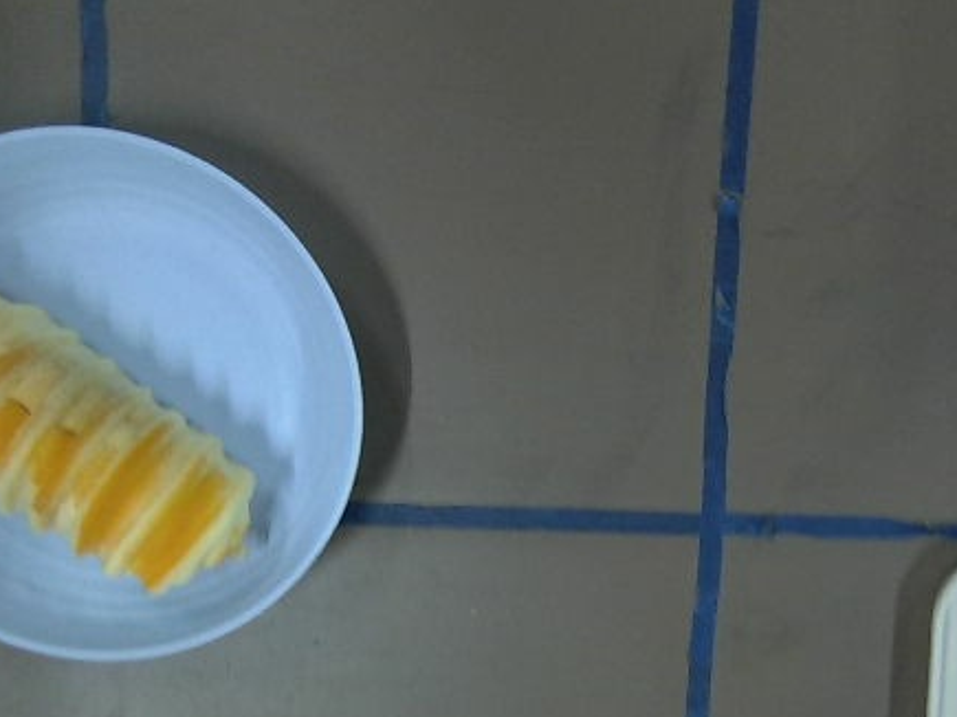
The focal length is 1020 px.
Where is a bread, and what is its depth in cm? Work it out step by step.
Pixel: (27, 416)
Endpoints: (6, 513), (106, 361)
Apparent size = √((106 - 6)² + (513 - 361)²) = 182 px
Physical size ≈ 6.7 cm
Distance = focal length × physical size / apparent size = 1020 × 6.7 / 182 = 37.5 cm
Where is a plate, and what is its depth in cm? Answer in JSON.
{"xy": [111, 229], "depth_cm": 38.7}
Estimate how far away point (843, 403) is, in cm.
41.7
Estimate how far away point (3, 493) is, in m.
0.367
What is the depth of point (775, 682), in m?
0.435
